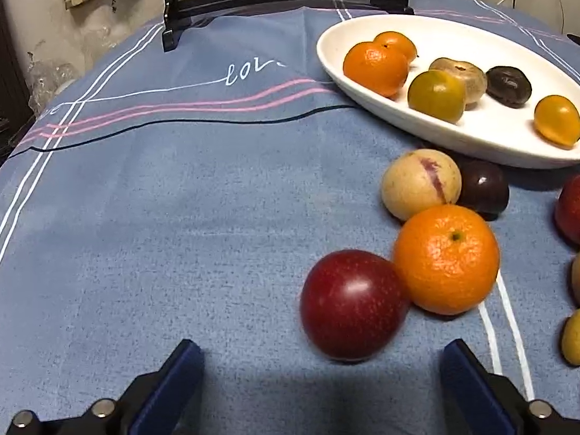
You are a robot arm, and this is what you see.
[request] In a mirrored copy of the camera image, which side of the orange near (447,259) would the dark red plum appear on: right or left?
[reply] Right.
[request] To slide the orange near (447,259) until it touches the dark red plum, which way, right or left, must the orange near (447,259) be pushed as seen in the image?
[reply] Left.
